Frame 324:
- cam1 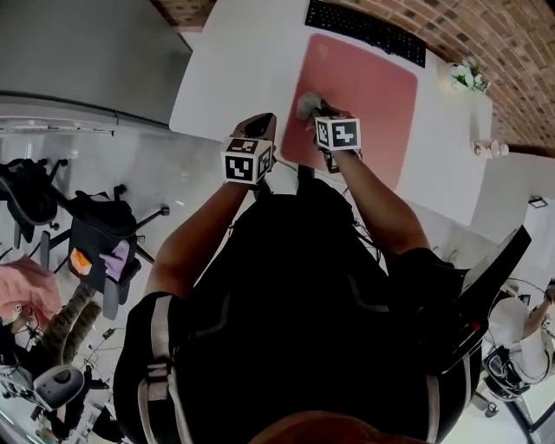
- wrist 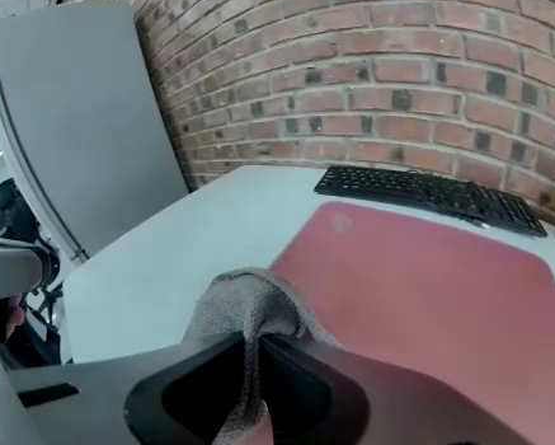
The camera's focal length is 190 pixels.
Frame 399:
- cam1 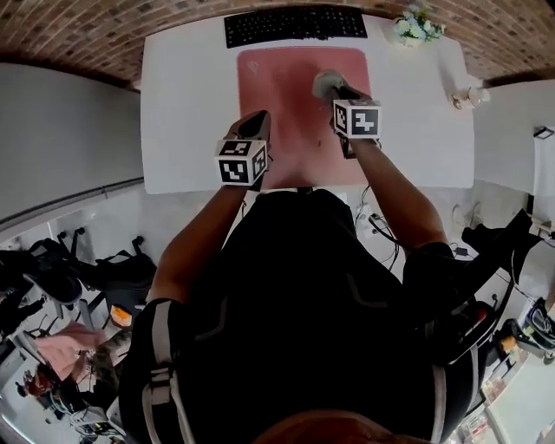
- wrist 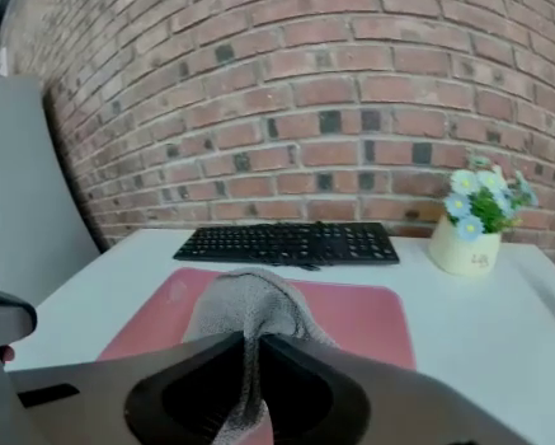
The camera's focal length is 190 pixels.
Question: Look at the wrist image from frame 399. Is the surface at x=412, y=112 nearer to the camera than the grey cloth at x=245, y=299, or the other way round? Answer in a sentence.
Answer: Comparing the grey cloth at x=245, y=299 with the surface at x=412, y=112, the nearer to the camera is the grey cloth at x=245, y=299.

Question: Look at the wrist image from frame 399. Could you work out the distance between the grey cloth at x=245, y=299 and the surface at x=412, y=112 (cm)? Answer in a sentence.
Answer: The grey cloth at x=245, y=299 and the surface at x=412, y=112 sit about 42.0 cm from each other.

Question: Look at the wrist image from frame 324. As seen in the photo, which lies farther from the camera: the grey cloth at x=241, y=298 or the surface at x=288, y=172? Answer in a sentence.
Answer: Between the surface at x=288, y=172 and the grey cloth at x=241, y=298, the one that lies farther from the camera is the surface at x=288, y=172.

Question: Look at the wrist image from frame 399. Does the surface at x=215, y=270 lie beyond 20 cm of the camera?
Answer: Yes

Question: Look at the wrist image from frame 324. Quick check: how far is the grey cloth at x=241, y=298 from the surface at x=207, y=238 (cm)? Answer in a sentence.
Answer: The estimated distance from the surface at x=207, y=238 to the grey cloth at x=241, y=298 is 21.2 cm.

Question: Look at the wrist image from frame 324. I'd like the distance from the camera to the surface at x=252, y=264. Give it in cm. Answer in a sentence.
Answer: The estimated depth of the surface at x=252, y=264 from the camera is 23.6 cm.

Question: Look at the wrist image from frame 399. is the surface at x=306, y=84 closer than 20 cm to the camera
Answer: No

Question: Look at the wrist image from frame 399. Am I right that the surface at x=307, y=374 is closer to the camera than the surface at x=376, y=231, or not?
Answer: Yes

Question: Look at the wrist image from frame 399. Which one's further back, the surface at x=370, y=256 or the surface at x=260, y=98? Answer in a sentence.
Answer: As for the surface at x=370, y=256 and the surface at x=260, y=98, the farther away is the surface at x=260, y=98.

